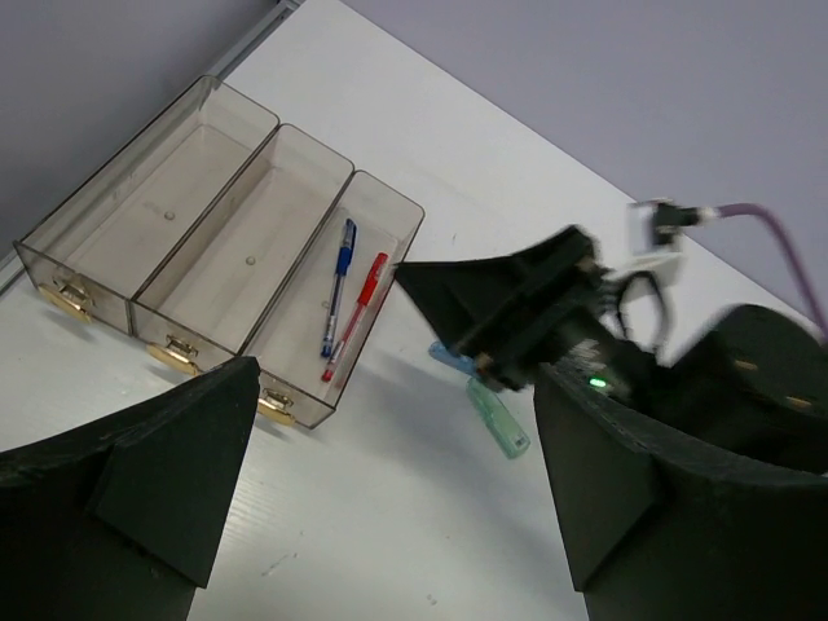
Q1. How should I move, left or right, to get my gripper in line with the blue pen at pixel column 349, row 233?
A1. Left.

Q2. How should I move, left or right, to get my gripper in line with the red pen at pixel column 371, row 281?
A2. Left.

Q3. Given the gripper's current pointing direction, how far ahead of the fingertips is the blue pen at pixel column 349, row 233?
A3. Approximately 12.1 inches.

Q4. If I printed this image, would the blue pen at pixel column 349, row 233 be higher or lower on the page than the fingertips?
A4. In the image, the blue pen at pixel column 349, row 233 appears higher than the fingertips.

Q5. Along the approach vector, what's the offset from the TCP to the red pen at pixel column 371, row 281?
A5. 10.1 inches more.

